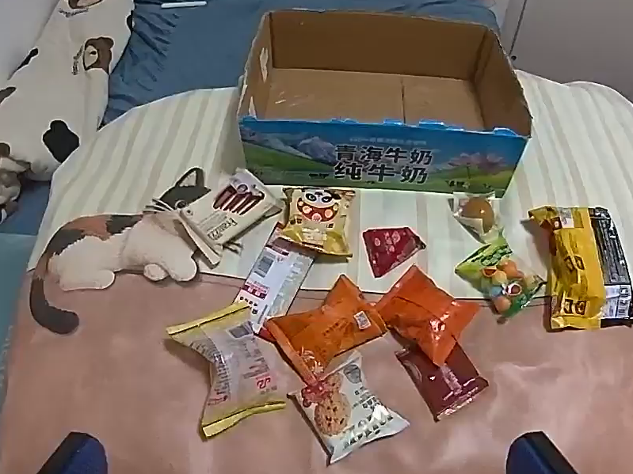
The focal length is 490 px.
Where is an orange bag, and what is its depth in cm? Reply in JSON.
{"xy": [418, 310], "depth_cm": 49.3}
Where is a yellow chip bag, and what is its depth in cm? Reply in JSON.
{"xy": [589, 282], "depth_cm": 47.4}
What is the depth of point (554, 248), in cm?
51.9
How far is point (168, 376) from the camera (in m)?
0.469
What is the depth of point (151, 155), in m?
0.613
